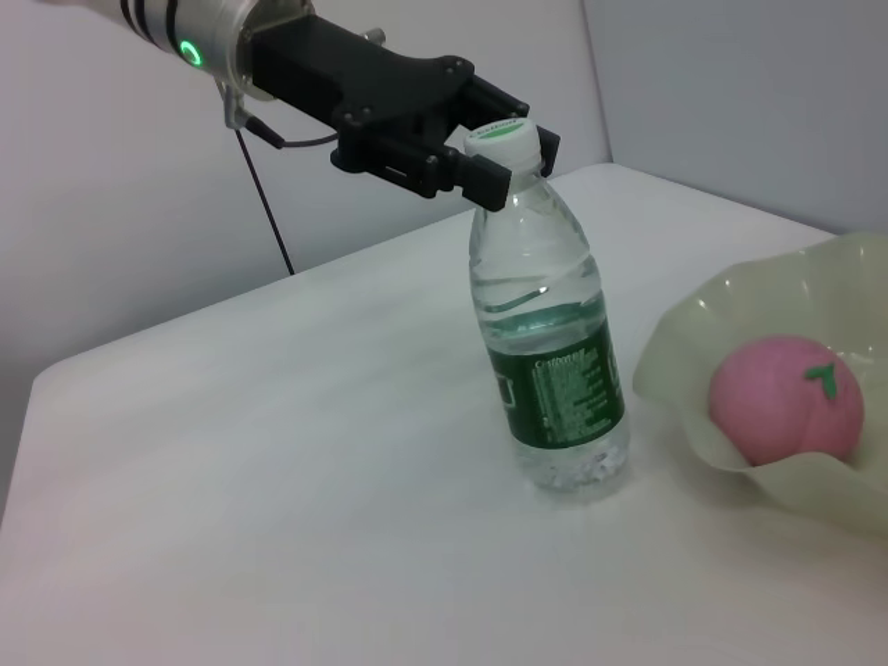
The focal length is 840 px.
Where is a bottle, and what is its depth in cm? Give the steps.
Location: (537, 297)
Edges: (504, 121), (575, 489)
Size in pixels = √((575 - 504)² + (489 - 121)²) = 375 px
True size ≈ 18.3 cm
Distance from the camera = focal length × true size / size in pixels = 840 × 18.3 / 375 = 41.0 cm
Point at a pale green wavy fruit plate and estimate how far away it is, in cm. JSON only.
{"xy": [822, 292], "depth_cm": 46.1}
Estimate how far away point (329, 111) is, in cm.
38.3
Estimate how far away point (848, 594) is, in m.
0.331
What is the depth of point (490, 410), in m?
0.514
